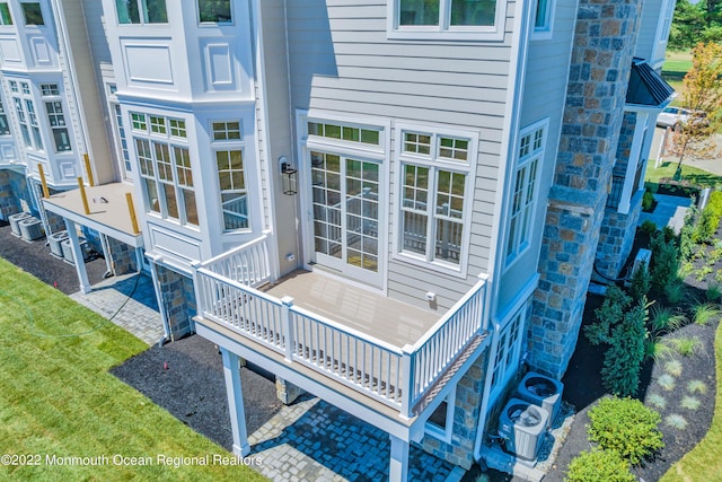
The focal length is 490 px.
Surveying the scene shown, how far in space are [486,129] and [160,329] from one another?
9149mm

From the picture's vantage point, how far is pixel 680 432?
841cm

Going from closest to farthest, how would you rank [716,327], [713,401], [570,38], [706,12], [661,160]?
[570,38], [713,401], [716,327], [661,160], [706,12]

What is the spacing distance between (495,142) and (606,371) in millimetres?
5889

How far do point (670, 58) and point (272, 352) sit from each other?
64.2 m

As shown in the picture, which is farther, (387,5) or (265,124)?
(265,124)

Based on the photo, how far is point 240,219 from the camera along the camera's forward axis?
8625 millimetres

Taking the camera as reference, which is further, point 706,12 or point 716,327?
point 706,12

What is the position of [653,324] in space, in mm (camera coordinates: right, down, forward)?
(6591, 1880, 10938)

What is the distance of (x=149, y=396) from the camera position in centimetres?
952

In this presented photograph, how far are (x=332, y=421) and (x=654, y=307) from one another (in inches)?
321

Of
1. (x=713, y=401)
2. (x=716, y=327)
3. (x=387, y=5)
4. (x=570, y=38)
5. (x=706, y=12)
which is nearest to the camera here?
(x=387, y=5)

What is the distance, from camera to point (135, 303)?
12.7m

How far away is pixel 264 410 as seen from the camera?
30.4 feet

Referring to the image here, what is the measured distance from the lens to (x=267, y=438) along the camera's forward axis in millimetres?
8625

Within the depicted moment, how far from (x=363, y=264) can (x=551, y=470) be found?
4480 millimetres

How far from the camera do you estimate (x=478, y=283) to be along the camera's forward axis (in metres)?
6.68

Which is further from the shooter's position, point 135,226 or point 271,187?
point 135,226

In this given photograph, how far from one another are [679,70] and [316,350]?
51.7m

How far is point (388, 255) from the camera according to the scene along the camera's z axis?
25.1 ft

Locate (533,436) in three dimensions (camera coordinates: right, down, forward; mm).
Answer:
(2733, 3101, 7719)

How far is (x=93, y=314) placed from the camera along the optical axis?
1213cm

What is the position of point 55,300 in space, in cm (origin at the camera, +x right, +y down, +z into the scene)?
(-799, 157, 1273)
